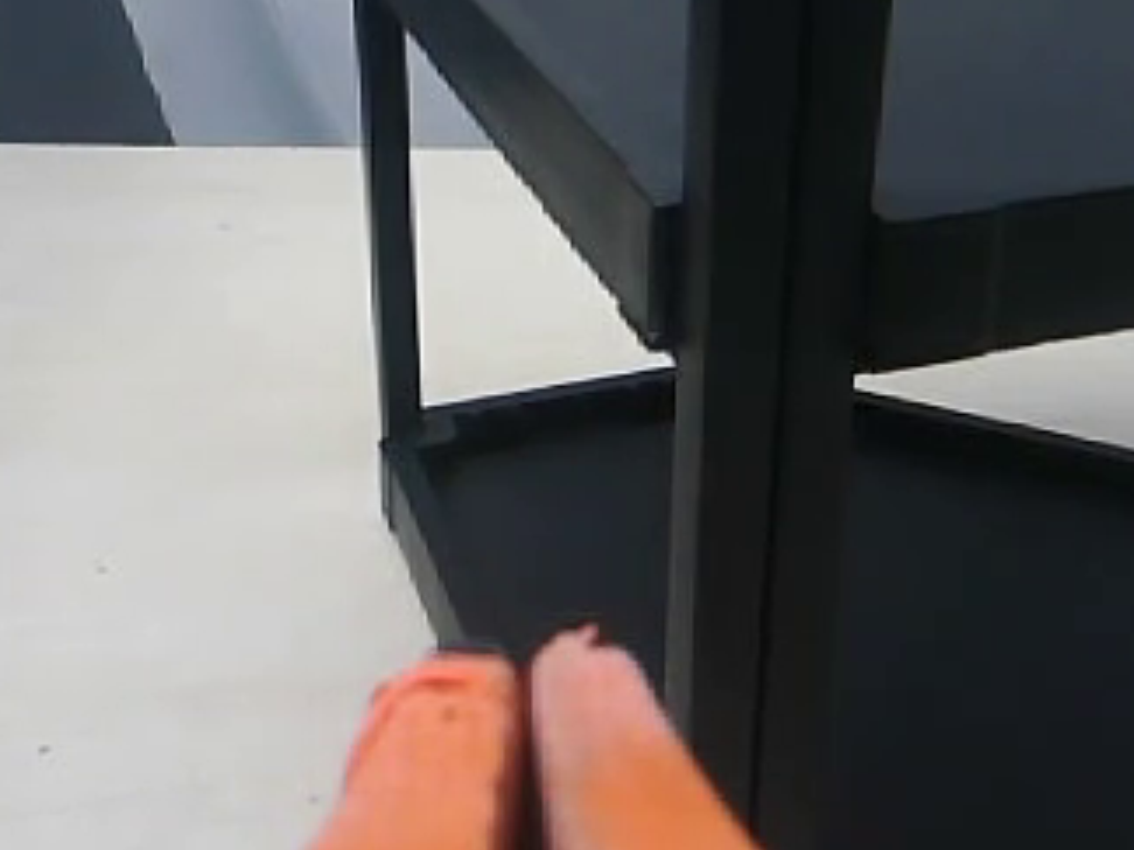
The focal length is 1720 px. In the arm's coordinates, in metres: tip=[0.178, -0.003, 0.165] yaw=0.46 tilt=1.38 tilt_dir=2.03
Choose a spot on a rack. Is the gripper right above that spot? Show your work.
Rack: at (792, 173)
Going straight down, the gripper lands: below the picture
Offset right in the picture ≈ 0.035 m
Offset up in the picture ≈ 0.110 m
Picture right, in the arm's axes = (cos(yaw), sin(yaw)) = (cos(0.46), sin(0.46)) = (0.896, 0.444)
Picture up, in the arm's axes = (-sin(yaw), cos(yaw)) = (-0.444, 0.896)
Move = offset right × picture right + offset up × picture up = 0.035 × (0.896, 0.444) + 0.110 × (-0.444, 0.896) = (-0.017, 0.114) m
Goal = tip + move = (0.178, -0.003) + (-0.017, 0.114) = (0.161, 0.111) m
Distance to move = √((-0.017)² + 0.114²) = 0.115 m
Lined up (within 0.02 m)? 0.115 ≥ 0.02, so no
